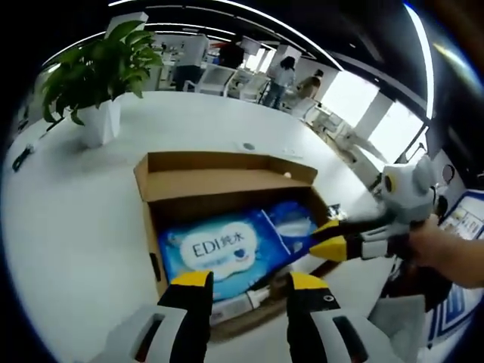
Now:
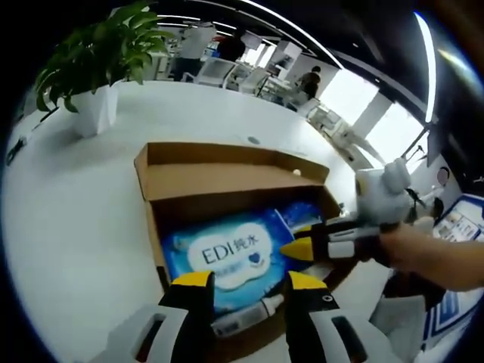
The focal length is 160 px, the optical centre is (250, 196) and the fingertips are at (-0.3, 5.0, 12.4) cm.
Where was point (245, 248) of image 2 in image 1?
[232, 244]
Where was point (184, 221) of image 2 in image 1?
[179, 219]
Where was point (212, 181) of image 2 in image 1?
[206, 184]
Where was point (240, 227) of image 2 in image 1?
[227, 225]
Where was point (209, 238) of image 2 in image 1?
[199, 235]
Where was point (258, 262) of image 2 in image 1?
[242, 256]
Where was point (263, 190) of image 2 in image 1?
[254, 192]
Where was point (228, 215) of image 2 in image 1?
[217, 215]
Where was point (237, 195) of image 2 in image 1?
[228, 196]
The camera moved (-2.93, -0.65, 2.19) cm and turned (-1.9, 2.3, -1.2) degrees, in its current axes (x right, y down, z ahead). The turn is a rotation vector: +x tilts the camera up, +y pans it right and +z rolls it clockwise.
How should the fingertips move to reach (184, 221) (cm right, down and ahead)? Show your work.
Same point in image 1: (179, 219)
Lens distortion: too large to triangulate
Estimated depth ~ 17.3 cm
Right of the camera ~ -7.6 cm
Down from the camera ~ 2.8 cm
Offset = (right, down, depth) - fingertips = (-7.6, 2.8, 17.3) - (-0.3, 5.0, 12.4) = (-7.3, -2.2, 4.9) cm
Between the fingers? no
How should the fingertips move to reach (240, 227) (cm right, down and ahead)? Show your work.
Same point in image 1: (227, 225)
Lens distortion: small
Corrected for the turn = (227, 225) rotated by (1.9, -2.3, 1.2) degrees = (220, 219)
Disparity in x = 220 - 240 = -20 px
Pixels from centre = 220 - 250 = -30 px
Depth = (focal length * move right - pixels from centre * move ahead) / disparity = (160 * (-2.93) - (-30) * 2.19) / (-20) = (-468.8 - (-65.7)) / (-20) = -403.1 / (-20) = 20.2 cm
Right of the camera = (x - centre x) * depth / focal length = (240 - 250) * 20.2 / 160 = -1.3 cm
Down from the camera = (y - centre y) * depth / focal length = (227 - 196) * 20.2 / 160 = 3.9 cm
Offset = (right, down, depth) - fingertips = (-1.3, 3.9, 20.2) - (-0.3, 5.0, 12.4) = (-1.0, -1.1, 7.8) cm
Between the fingers? no
